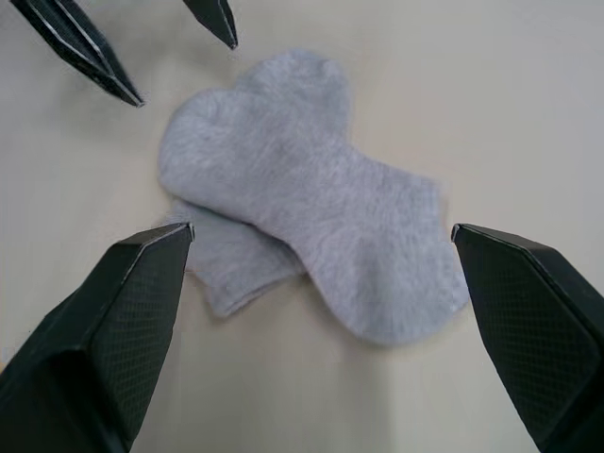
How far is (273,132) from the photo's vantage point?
0.199 meters

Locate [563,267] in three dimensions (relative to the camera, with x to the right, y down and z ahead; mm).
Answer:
(48, 8, 67)

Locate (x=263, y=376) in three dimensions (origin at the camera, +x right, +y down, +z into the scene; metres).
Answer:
(-0.015, 0.058, 0.138)

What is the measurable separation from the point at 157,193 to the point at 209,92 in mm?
75

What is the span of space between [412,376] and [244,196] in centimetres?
10.6

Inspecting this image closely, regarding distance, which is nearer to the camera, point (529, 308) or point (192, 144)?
point (529, 308)

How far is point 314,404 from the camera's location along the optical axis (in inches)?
5.30

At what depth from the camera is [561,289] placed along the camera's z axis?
0.062m

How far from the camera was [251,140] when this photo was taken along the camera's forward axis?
0.646ft

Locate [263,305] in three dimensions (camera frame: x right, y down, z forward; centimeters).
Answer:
(-1.6, 3.4, 15.4)

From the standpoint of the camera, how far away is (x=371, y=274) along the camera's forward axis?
15.9 centimetres

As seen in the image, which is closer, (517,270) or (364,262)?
(517,270)

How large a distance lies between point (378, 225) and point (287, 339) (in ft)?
0.216

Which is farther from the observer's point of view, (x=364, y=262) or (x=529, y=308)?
(x=364, y=262)

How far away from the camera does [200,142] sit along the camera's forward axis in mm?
201

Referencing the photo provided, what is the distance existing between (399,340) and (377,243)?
0.139 ft

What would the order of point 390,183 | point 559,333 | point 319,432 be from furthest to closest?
point 390,183
point 319,432
point 559,333

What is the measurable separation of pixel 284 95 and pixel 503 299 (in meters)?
0.174

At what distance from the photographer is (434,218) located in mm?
173

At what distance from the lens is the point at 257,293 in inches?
6.15

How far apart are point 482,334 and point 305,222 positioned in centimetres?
9.6

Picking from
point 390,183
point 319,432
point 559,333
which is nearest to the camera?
point 559,333

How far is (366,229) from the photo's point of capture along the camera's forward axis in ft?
0.555
